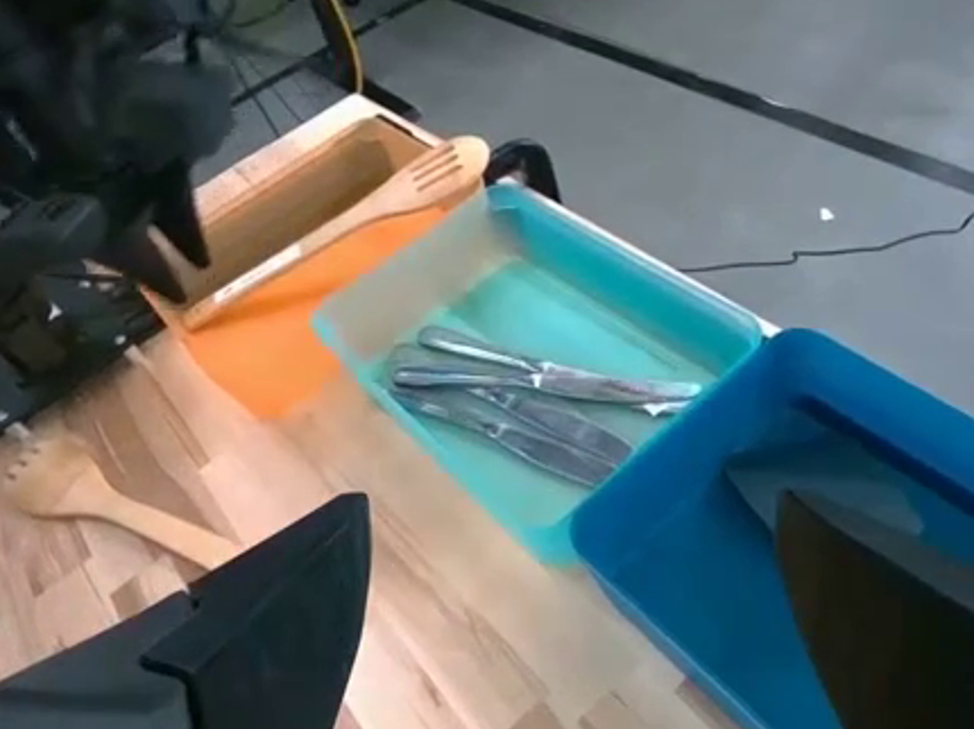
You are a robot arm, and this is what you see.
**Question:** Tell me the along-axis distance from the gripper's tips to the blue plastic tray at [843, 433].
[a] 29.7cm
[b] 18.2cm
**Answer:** a

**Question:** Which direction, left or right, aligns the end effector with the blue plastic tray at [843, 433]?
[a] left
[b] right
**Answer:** b

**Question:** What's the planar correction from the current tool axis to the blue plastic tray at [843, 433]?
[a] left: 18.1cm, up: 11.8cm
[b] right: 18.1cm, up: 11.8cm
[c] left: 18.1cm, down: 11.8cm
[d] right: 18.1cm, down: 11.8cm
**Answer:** d

